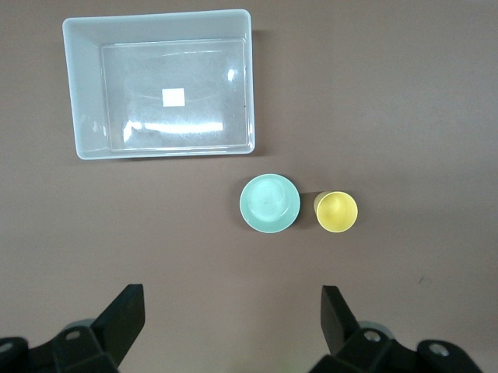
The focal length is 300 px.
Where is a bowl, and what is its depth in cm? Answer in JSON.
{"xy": [268, 203], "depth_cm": 64.2}
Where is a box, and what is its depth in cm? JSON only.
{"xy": [85, 86], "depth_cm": 56.1}
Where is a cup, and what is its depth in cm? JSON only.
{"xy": [334, 211], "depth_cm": 62.4}
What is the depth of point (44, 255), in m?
0.663
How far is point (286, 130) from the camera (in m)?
0.620
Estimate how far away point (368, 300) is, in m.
0.668
